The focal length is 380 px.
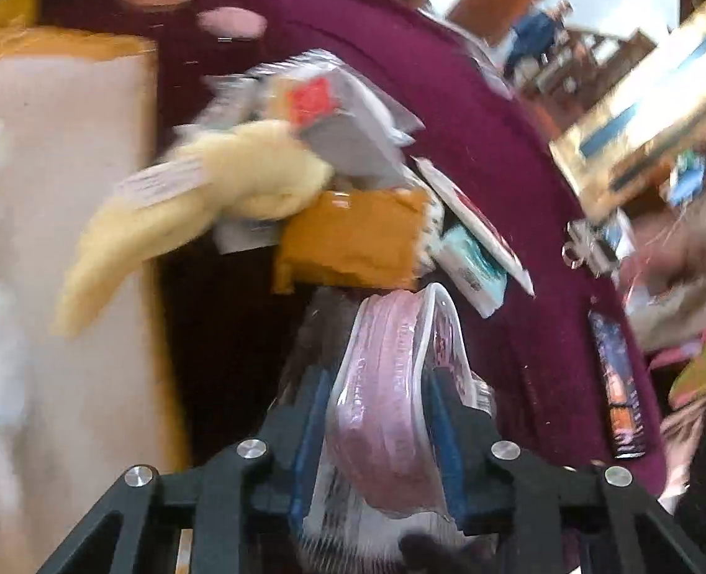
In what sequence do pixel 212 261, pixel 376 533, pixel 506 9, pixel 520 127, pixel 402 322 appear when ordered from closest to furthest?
pixel 402 322 < pixel 376 533 < pixel 212 261 < pixel 520 127 < pixel 506 9

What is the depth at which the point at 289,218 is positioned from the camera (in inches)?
7.42

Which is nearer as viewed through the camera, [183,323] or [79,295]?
[79,295]

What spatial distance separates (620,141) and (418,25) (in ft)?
5.660

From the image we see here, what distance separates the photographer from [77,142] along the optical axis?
166mm

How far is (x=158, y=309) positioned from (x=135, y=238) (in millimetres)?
50

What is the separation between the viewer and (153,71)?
223mm

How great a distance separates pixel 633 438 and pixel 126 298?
42.9cm

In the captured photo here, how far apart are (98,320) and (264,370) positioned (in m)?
0.080

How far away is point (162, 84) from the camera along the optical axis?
22.2 centimetres

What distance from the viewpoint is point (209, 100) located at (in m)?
0.236

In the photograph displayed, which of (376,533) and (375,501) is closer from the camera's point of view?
(375,501)

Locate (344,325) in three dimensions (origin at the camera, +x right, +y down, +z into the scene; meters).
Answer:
(-0.005, 0.020, 0.202)

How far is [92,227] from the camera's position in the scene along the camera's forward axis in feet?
0.377

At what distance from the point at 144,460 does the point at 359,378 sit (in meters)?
0.094

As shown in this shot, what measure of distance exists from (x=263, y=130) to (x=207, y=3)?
297 mm

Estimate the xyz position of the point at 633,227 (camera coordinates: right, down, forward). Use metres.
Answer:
(1.952, -0.410, 2.118)

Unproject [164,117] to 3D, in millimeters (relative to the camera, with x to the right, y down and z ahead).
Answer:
(-125, -109, 209)

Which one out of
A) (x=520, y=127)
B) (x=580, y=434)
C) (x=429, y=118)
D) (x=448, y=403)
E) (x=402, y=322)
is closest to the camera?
(x=448, y=403)

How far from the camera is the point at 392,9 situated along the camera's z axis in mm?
555

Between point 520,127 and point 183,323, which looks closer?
point 183,323

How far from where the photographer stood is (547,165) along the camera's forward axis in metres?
0.517

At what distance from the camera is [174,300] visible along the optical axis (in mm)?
163
